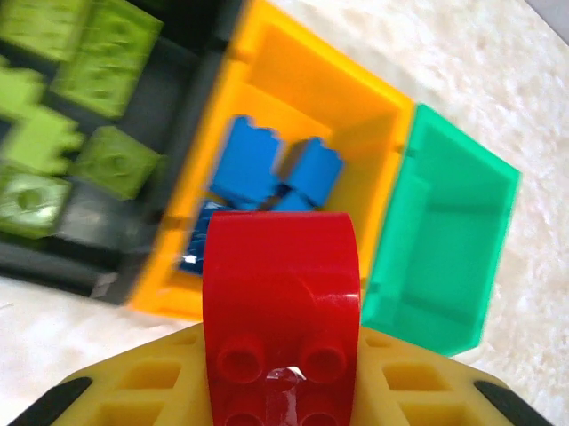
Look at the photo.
Question: How far does the camera sit from the red lego at 279,292? (in cm) Round it. Return JSON.
Answer: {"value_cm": 7}

Question: Depth check: is the green bin at 444,248 in front of the orange bin at 266,80 from the camera's point of view? Return JSON.
Answer: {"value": false}

Question: So is the surface at 504,203 further from the camera than 50 cm, would you say? Return JSON.
Answer: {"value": false}

Question: In terms of distance from the camera, does the surface at 17,42 exceed the surface at 427,65? Return JSON.
Answer: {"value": false}

Question: hey which is further back, the surface at 266,123 or the surface at 252,264
Return JSON.
Answer: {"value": "surface at 266,123"}

Question: What is the distance between the camera and the surface at 148,281? (in cm) Round it. Return JSON.
Answer: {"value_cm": 18}

Question: Kindly provide the distance between the green bin at 444,248 and the red lego at 279,292. (in cm) Round it. Return JSON.
Answer: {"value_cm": 28}

